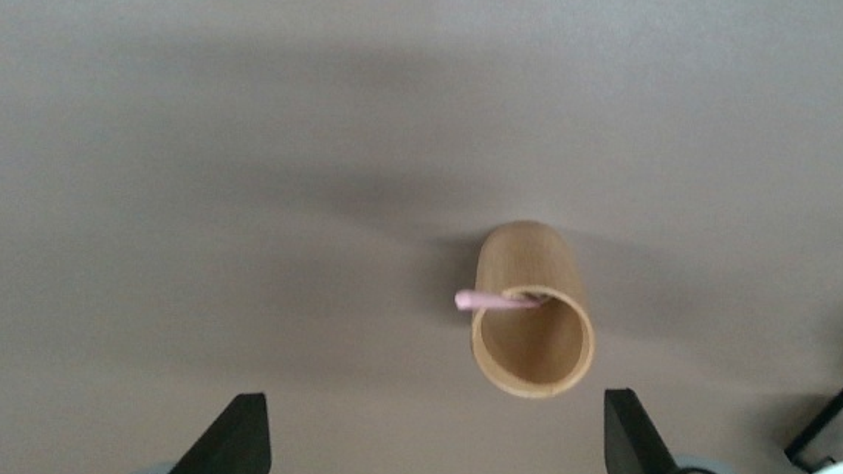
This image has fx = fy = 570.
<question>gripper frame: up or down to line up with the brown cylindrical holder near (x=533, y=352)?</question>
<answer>down</answer>
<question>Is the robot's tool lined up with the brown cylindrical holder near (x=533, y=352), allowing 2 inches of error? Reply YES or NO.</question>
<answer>NO</answer>
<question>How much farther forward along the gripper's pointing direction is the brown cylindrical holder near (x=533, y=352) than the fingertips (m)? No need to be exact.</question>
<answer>around 0.25 meters</answer>
